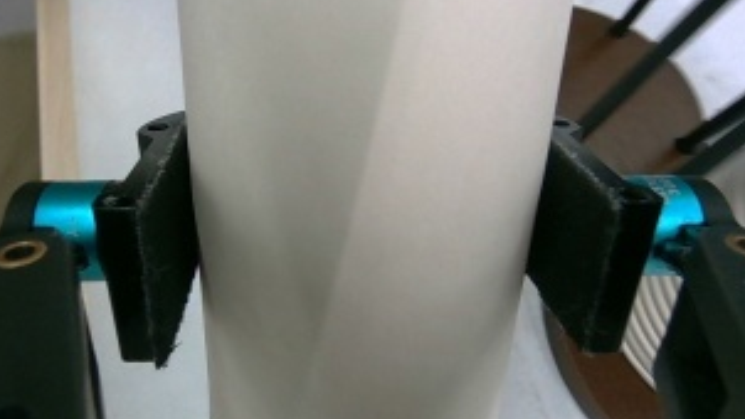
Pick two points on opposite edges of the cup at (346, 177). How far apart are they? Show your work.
Actual size ≈ 5.3 cm
Endpoints: (193, 177), (541, 177)
Size in pixels = 541 − 193 = 348 px
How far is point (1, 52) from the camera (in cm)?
35.1
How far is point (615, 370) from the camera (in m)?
0.175
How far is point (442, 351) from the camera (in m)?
0.082
